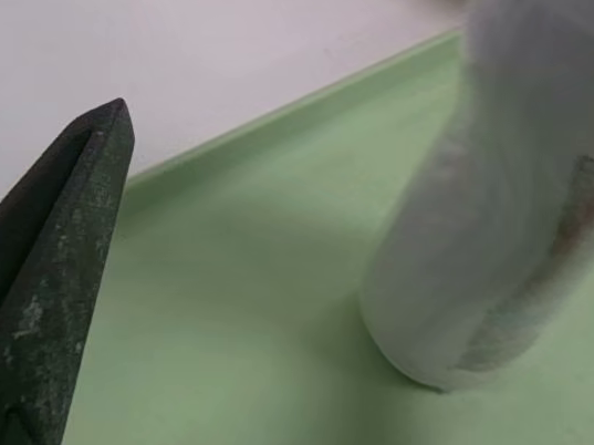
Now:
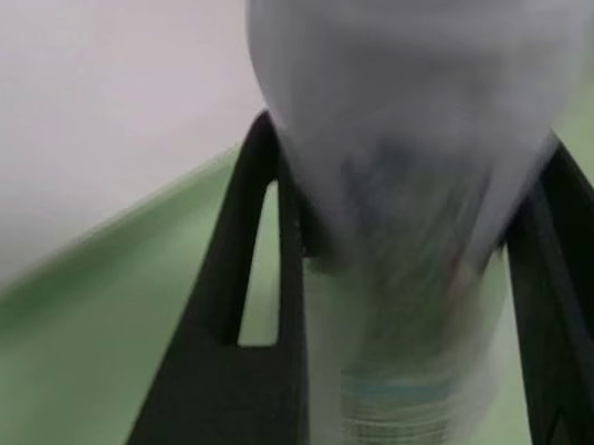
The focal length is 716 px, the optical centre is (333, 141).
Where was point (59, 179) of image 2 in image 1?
[167, 103]
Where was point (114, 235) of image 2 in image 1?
[219, 153]
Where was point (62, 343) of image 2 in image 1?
[170, 241]
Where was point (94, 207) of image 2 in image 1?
[198, 130]
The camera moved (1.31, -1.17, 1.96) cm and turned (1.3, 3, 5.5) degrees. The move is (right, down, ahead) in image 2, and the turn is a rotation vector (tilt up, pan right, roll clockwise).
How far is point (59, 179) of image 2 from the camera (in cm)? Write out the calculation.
Same point in image 1: (167, 103)
Lens distortion: small
With the camera's turn undone = (167, 103) rotated by (-1.3, -3, -5.5) degrees = (125, 137)
Shift in x = 125 - 59 = 66 px
Pixels from centre = 125 - 333 = -208 px
Depth = (focal length × move right - pixels from centre × move ahead) / shift = (716 × 1.31 - (-208) × 1.96) / 66 = (937.96 - (-407.68)) / 66 = 1345.64 / 66 = 20.4 cm
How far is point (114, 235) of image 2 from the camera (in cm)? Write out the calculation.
Same point in image 1: (219, 153)
Lens distortion: small
With the camera's turn undone = (219, 153) rotated by (-1.3, -3, -5.5) degrees = (183, 182)
Shift in x = 183 - 114 = 69 px
Pixels from centre = 183 - 333 = -150 px
Depth = (focal length × move right - pixels from centre × move ahead) / shift = (716 × 1.31 - (-150) × 1.96) / 69 = (937.96 - (-294)) / 69 = 1231.96 / 69 = 17.9 cm
